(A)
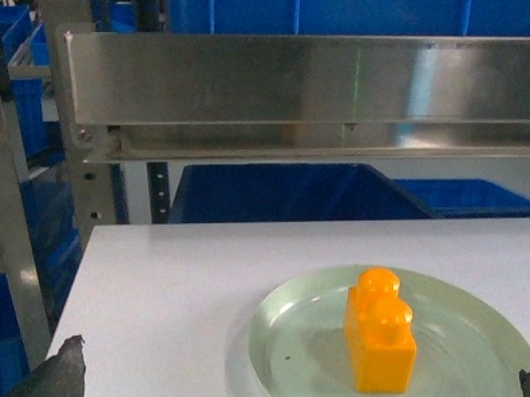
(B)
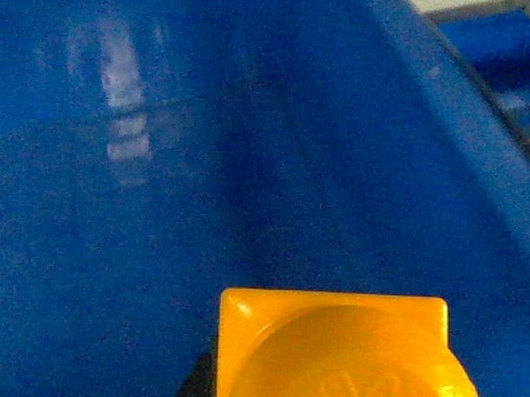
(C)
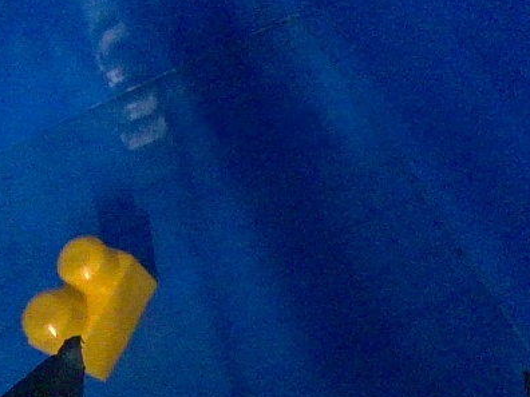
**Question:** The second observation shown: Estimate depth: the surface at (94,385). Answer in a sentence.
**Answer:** It's 31.4 centimetres away.

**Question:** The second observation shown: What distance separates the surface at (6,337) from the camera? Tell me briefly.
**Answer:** Roughly 33.9 centimetres from the viewpoint.

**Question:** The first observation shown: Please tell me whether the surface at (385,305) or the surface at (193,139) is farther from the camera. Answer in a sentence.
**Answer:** I think the surface at (193,139).

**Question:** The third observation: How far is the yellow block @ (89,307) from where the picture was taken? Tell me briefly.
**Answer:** 27.5 centimetres or so.

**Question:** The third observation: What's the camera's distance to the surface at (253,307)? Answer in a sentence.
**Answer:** That's 29.6 centimetres.

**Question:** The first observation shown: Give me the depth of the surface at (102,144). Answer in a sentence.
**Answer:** It's roughly 46.8 centimetres from the lens.

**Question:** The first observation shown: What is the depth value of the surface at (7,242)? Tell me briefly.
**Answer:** 59.1 centimetres from the camera.

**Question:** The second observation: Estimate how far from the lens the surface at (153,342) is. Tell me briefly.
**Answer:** Somewhere near 33.0 centimetres.

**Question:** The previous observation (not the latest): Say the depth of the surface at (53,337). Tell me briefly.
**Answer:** 33.7 centimetres.

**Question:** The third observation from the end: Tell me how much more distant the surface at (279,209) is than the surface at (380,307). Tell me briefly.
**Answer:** Roughly 70.0 centimetres.

